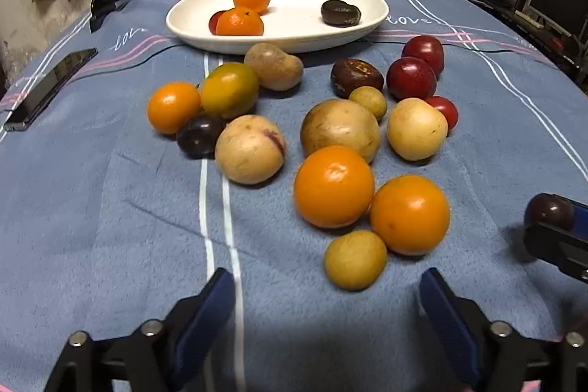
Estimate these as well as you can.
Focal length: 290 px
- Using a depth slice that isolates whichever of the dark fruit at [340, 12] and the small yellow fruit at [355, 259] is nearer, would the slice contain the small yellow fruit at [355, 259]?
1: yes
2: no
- 1
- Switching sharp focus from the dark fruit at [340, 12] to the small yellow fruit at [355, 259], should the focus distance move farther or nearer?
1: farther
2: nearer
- 2
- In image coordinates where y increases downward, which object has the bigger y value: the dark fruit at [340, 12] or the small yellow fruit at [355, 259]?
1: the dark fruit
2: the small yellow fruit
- 2
